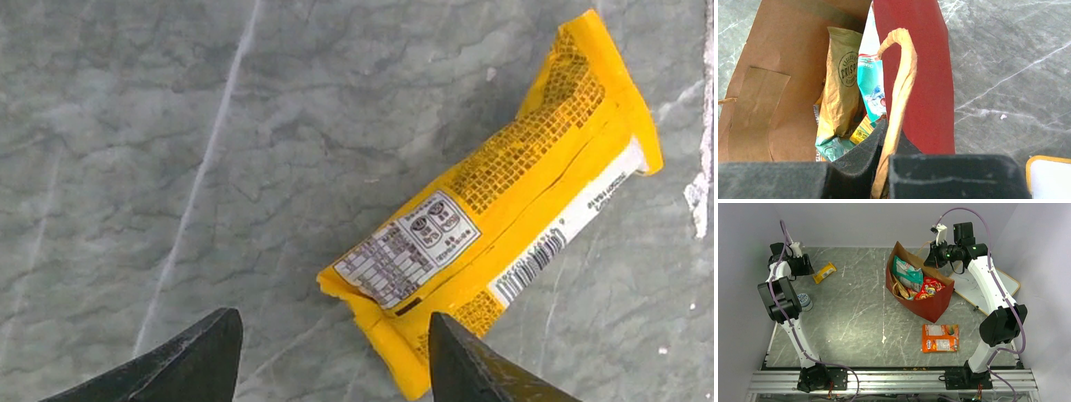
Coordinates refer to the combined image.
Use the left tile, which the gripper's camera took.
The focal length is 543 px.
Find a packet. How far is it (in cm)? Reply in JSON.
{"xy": [501, 220], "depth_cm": 17.1}
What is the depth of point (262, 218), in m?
0.185
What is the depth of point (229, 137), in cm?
18.0
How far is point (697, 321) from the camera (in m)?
0.228
